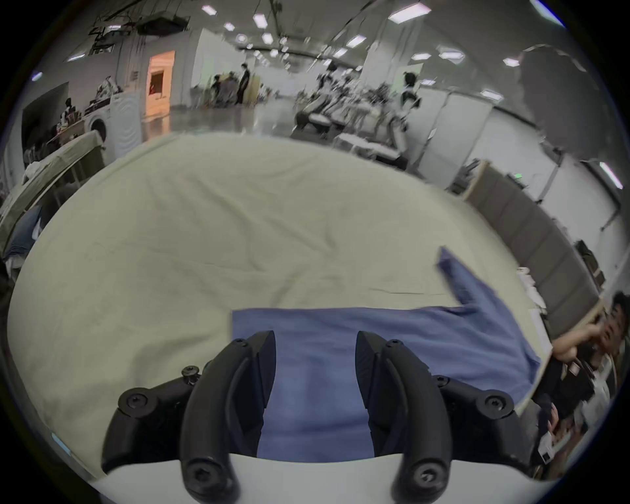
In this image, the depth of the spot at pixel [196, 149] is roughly 50cm.
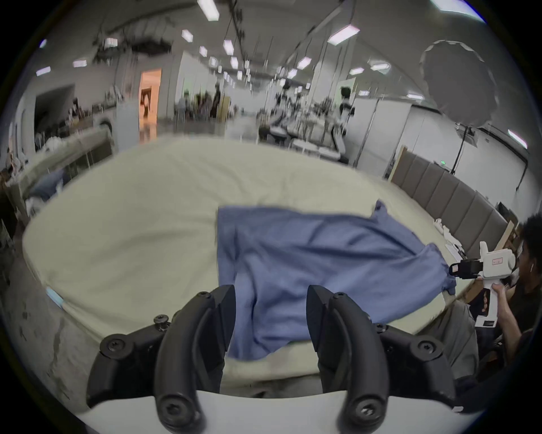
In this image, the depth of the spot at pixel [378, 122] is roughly 249cm.
